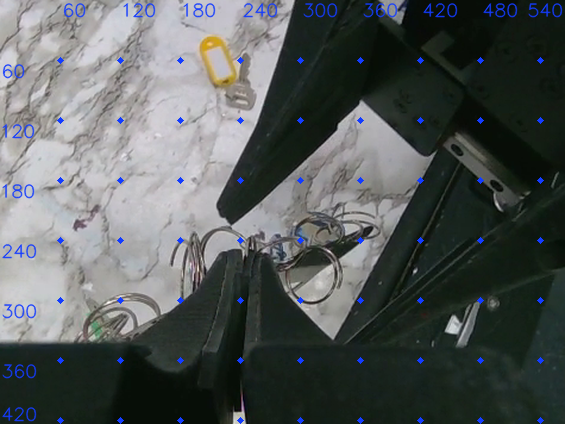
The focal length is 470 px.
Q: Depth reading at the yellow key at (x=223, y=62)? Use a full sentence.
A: The camera sees the yellow key at (x=223, y=62) at a depth of 15.5 inches.
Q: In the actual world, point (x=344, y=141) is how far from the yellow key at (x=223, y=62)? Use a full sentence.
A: Point (x=344, y=141) and the yellow key at (x=223, y=62) sit about 4.9 inches from each other.
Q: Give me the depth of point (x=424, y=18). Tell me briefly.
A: The distance between the lens and point (x=424, y=18) is 6.1 inches.
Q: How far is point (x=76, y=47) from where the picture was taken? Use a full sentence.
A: From the viewpoint of this photo, point (x=76, y=47) is 14.5 inches away.
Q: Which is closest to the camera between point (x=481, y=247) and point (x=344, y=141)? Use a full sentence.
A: Between point (x=481, y=247) and point (x=344, y=141), the one more in the foreground is point (x=481, y=247).
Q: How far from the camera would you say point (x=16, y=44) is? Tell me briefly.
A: The depth at point (x=16, y=44) is 14.1 inches.
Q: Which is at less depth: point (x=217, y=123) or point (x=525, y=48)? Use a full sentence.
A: Between point (x=217, y=123) and point (x=525, y=48), the one more in the foreground is point (x=525, y=48).
